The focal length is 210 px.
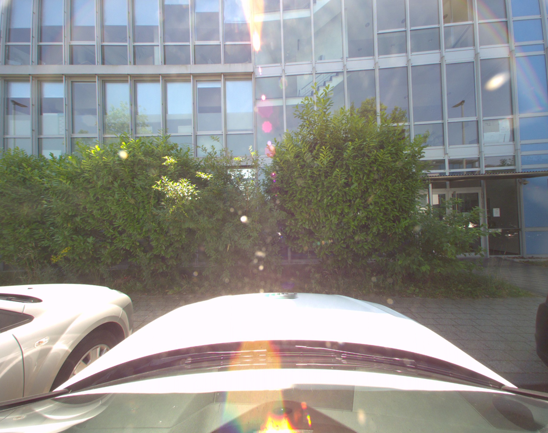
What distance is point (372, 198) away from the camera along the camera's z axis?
3767 millimetres

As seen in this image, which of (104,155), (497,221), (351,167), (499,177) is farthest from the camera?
(497,221)

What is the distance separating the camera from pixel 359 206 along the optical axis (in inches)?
149

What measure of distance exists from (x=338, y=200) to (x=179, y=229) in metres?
3.09

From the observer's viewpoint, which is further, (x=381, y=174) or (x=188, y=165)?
(x=188, y=165)

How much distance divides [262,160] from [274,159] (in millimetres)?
453

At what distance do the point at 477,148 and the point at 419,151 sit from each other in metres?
5.58

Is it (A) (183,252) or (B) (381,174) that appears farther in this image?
(A) (183,252)

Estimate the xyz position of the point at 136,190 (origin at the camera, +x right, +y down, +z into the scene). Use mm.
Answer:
(-2769, -473, 4014)

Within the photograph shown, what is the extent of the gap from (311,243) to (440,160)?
7454 millimetres

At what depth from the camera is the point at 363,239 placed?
4235 millimetres

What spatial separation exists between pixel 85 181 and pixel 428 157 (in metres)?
10.2

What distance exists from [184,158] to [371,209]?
419 cm

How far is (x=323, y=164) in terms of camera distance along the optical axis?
12.9 feet

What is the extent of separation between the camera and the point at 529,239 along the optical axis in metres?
7.26

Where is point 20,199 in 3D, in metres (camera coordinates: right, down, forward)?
(-5.54, -0.33, 4.42)

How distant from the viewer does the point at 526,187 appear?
749 centimetres

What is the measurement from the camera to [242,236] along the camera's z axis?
11.8 ft

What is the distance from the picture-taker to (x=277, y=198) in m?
4.09

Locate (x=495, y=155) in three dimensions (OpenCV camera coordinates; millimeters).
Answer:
(8040, -2183, 7568)

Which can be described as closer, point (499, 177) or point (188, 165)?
point (188, 165)

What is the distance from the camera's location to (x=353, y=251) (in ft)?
15.1

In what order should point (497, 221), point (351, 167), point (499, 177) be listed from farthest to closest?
point (497, 221)
point (499, 177)
point (351, 167)
